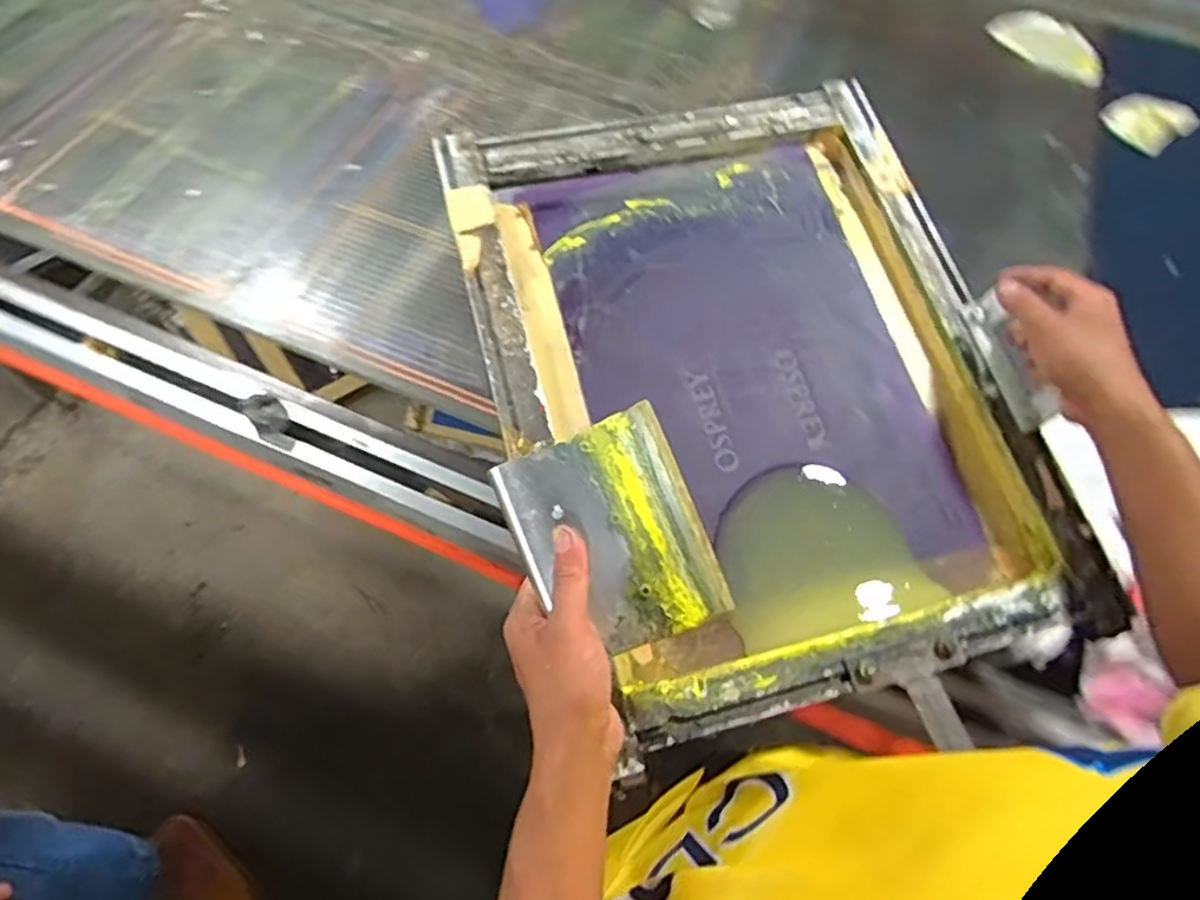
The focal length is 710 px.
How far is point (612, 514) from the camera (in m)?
0.434
